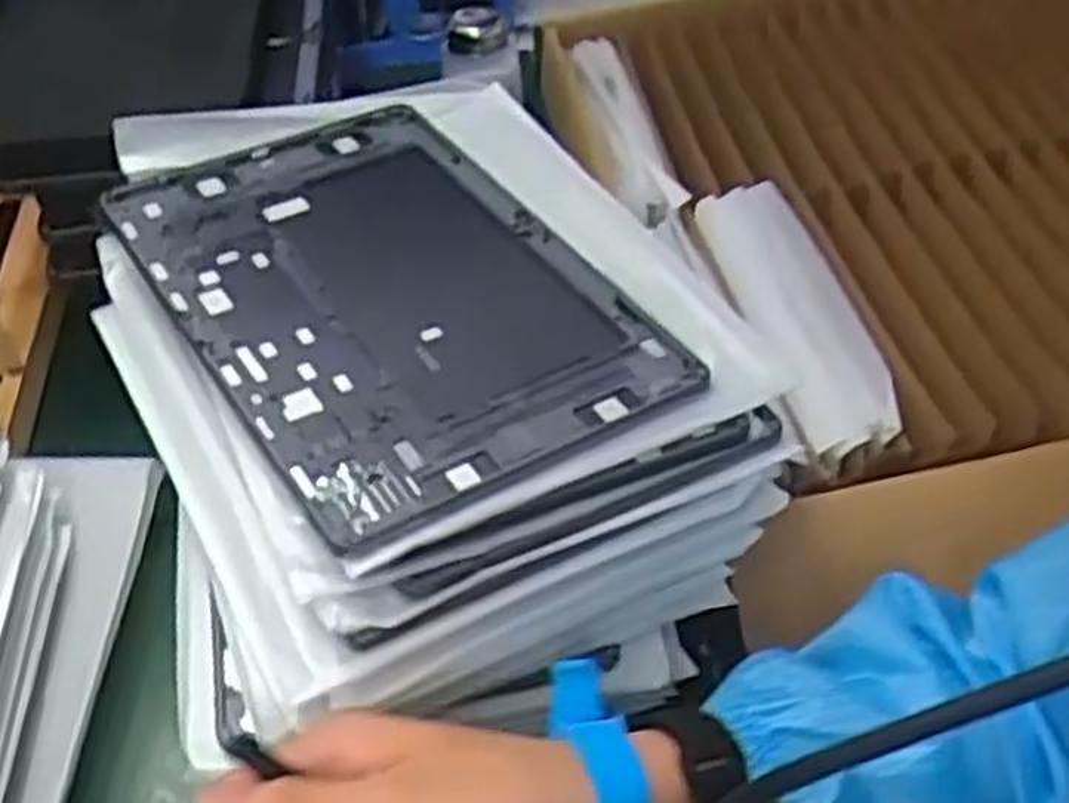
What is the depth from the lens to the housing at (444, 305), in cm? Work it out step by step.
Edge pixels: (104, 202), (706, 385)
Real span across the line of sight ≈ 27.4 cm
Apparent span = √((706 − 104)² + (385 − 202)²) = 629 px
Focal length ≈ 1150 px
Depth = focal length × real span / apparent span = 1150 × 27.4 / 629 = 50.1 cm
